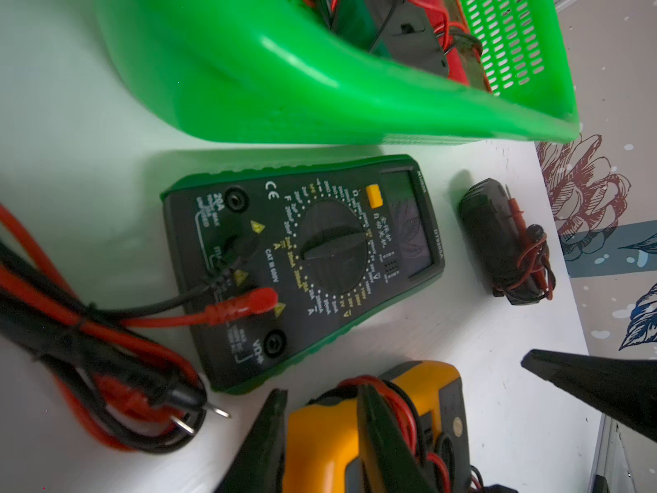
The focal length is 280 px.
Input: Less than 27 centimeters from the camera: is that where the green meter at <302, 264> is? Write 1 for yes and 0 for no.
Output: 1
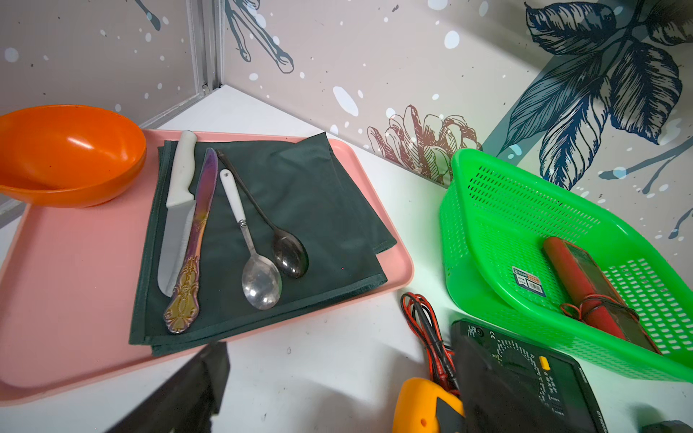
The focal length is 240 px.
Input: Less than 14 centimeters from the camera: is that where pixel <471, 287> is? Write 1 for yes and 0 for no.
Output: 0
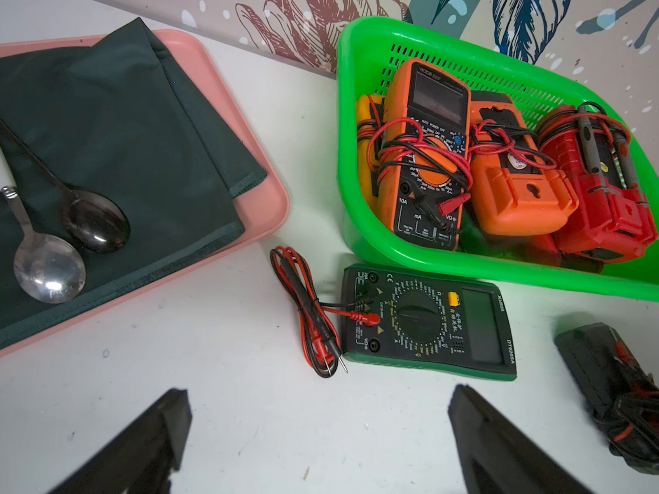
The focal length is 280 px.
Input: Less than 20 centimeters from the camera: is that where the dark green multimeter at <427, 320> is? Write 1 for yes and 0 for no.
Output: 0
